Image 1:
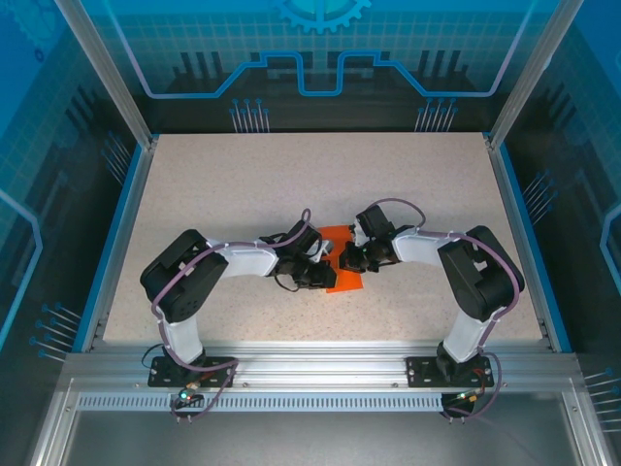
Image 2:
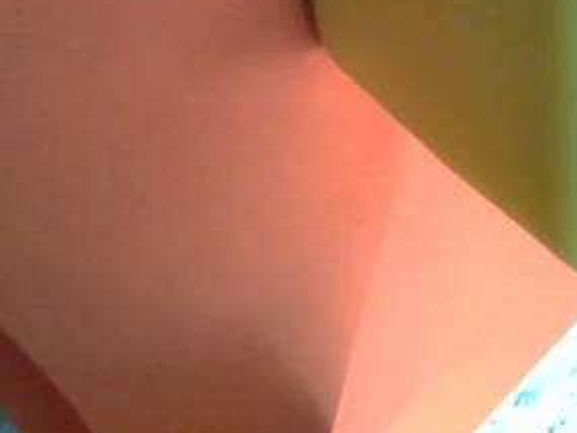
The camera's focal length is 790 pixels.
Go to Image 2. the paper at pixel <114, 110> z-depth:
0.071 m
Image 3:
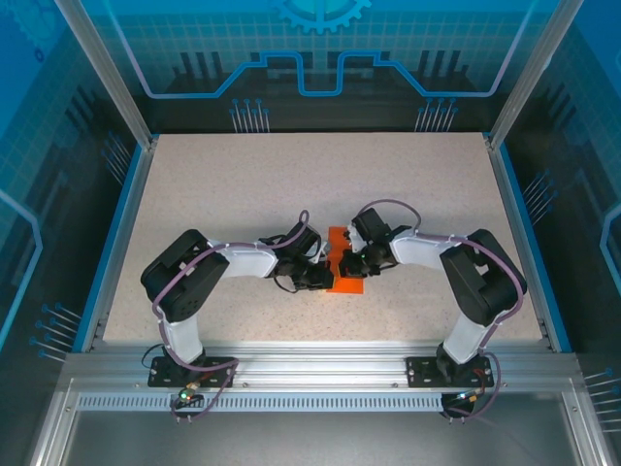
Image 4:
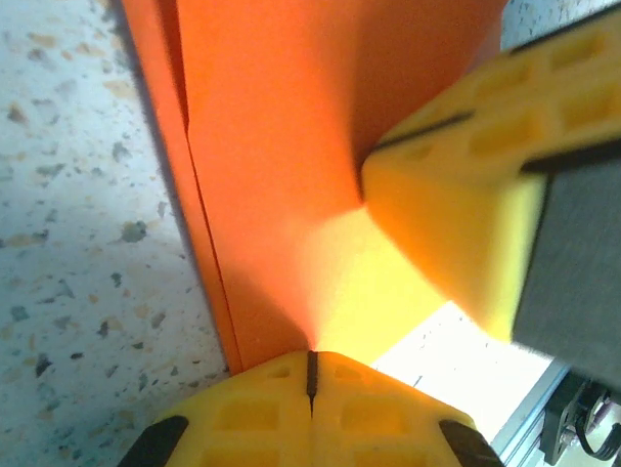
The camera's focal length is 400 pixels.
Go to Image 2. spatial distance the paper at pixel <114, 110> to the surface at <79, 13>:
0.009 m
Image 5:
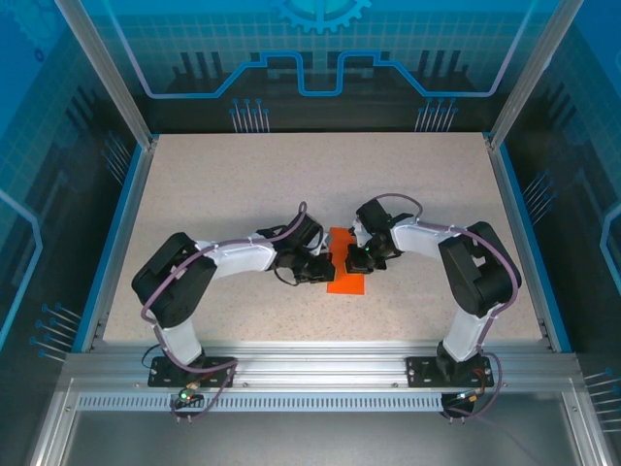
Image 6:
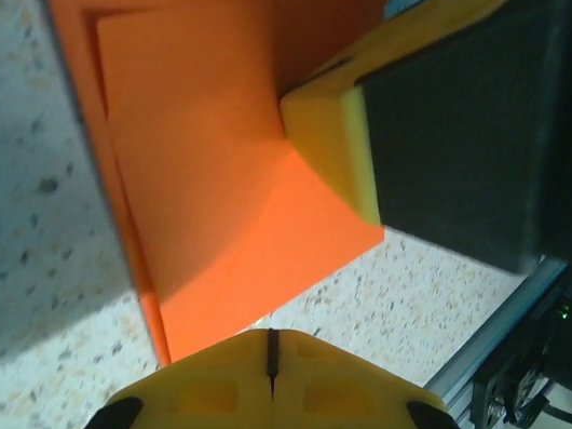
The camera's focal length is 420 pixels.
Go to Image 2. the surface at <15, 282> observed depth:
0.070 m
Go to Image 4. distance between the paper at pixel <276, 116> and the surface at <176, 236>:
0.026 m
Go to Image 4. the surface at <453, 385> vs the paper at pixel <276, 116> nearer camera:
the paper at pixel <276, 116>
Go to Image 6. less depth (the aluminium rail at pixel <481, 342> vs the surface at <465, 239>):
the surface at <465, 239>
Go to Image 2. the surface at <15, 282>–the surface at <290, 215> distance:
0.029 m
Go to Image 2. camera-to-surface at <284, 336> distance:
0.089 m
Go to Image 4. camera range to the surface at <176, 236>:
0.065 m
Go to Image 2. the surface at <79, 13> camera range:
0.067 m
